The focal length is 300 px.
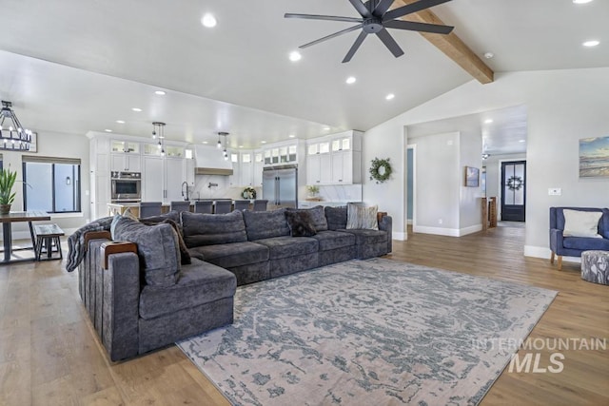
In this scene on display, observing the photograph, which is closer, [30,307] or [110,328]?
[110,328]

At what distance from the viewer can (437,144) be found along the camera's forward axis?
26.5ft

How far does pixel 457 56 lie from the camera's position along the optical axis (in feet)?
14.3

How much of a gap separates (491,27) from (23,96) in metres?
7.10

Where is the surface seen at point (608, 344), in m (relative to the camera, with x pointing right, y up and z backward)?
(2.26, -1.05, -2.19)

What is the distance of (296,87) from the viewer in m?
5.16

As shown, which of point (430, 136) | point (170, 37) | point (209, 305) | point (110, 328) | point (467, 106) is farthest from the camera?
point (430, 136)

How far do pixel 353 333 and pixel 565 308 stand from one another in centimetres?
222

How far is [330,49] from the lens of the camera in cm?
420

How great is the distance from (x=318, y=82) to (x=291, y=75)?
55 centimetres

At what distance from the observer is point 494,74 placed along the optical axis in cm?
550

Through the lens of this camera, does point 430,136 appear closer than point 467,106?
No

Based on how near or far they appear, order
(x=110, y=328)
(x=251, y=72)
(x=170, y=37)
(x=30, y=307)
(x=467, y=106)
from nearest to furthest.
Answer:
(x=110, y=328) < (x=30, y=307) < (x=170, y=37) < (x=251, y=72) < (x=467, y=106)

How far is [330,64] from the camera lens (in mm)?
4570

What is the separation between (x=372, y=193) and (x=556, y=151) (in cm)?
374

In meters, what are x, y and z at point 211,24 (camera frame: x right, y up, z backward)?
(-1.07, 2.06, -3.39)

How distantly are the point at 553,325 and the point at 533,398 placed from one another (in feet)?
4.02

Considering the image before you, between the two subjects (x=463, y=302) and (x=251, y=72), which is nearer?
(x=463, y=302)

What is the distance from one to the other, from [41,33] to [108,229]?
2.39 metres

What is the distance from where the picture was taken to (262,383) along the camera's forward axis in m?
1.74

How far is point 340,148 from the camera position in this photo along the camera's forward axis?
7.89m

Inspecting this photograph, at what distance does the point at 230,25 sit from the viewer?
3.46 m

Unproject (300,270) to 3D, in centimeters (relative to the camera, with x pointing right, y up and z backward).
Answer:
(-6, -94, -409)
